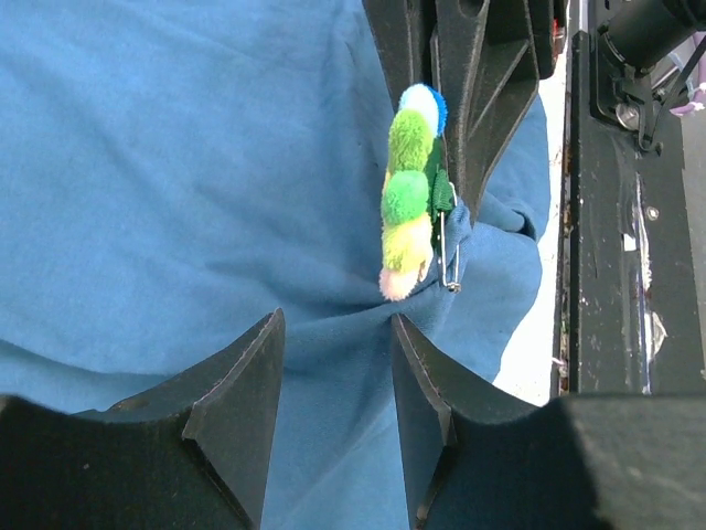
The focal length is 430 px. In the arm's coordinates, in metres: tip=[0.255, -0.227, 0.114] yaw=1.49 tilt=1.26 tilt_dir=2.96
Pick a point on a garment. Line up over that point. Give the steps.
Garment: at (194, 149)
Going straight down, the gripper lands at: (293, 364)
Offset right in the picture ≈ -0.065 m
Offset up in the picture ≈ 0.121 m
Picture right, in the arm's axes = (cos(yaw), sin(yaw)) = (cos(1.49), sin(1.49)) = (0.081, 0.997)
Picture up, in the arm's axes = (-sin(yaw), cos(yaw)) = (-0.997, 0.081)
Move = offset right × picture right + offset up × picture up = -0.065 × (0.081, 0.997) + 0.121 × (-0.997, 0.081) = (-0.126, -0.055) m
New position = tip + move = (0.255, -0.227) + (-0.126, -0.055) = (0.129, -0.282) m
Length of the move = √((-0.126)² + (-0.055)²) = 0.137 m
Lined up to begin with (within 0.02 m)? 0.137 ≥ 0.02, so no
